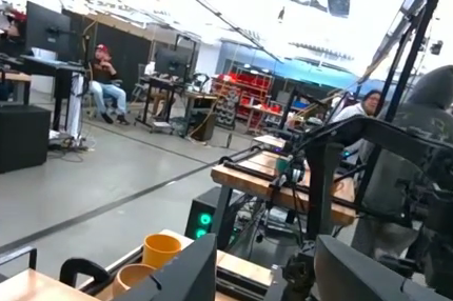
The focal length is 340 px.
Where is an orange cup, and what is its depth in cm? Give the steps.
Position in the image: (134, 273)
Edge pixels: (112, 287), (145, 265)
Apparent size = sqrt((145 - 112)^2 + (287 - 265)^2) = 40 px
Real size ≈ 7.5 cm
Distance = focal length * real size / apparent size = 340 * 7.5 / 40 = 63.8 cm
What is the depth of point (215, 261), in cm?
9.7
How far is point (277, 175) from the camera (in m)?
2.055
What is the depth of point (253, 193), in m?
1.894
